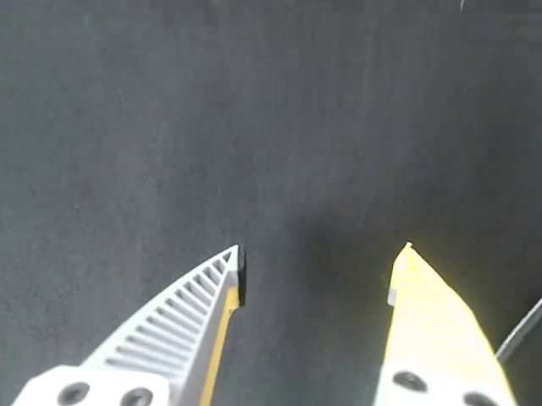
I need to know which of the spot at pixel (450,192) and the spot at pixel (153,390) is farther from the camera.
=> the spot at pixel (450,192)
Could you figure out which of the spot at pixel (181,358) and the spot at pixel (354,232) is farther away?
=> the spot at pixel (354,232)
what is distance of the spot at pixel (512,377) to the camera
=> 15.5 cm
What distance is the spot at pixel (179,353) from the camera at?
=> 8.4 cm
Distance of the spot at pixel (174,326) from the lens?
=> 9.2 cm
